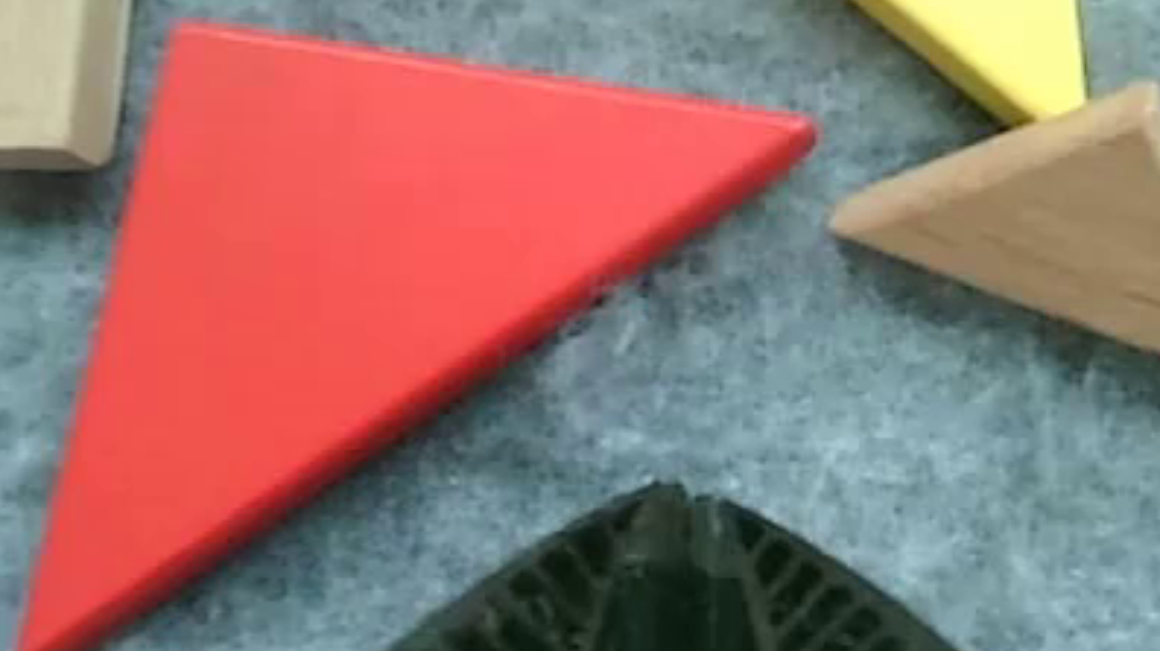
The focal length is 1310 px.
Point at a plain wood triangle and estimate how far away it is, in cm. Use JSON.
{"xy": [1079, 226], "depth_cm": 12.6}
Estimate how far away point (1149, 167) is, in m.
0.119
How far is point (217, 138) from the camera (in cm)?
13.4
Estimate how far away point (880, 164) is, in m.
0.139
